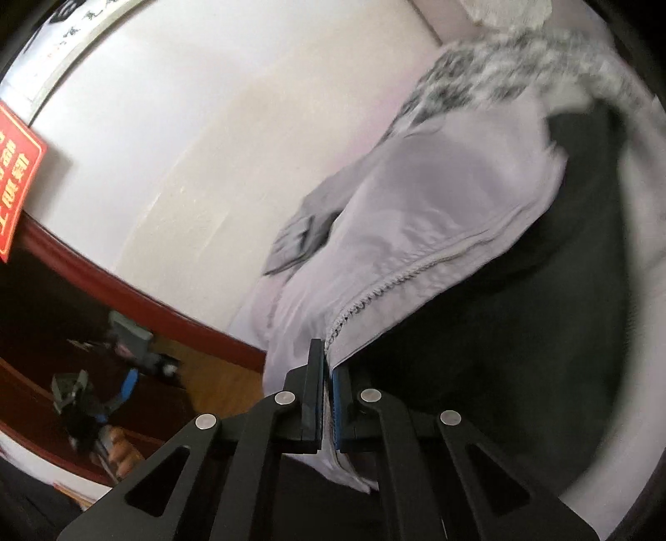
**distance camera the spot at pixel (289,206)
Roughly is fine.**
522 mm

**Find the distance between the spot at pixel (263,49) and the spot at pixel (221,87). Roughly is fine.**
121 mm

**what depth is the spot at pixel (263,49) at
Roughly is fine.**
421 mm

**Is the spot at pixel (260,247) less than 700 mm away from where the picture was taken? Write 1 for yes and 0 for no.**
1

**How far does the spot at pixel (269,67) lie from the point of view of this shot? Roughly is fine.**
439 mm

**For the log: distance between the spot at pixel (138,264) and the spot at pixel (269,67)? Roughly is fine.**
416 mm

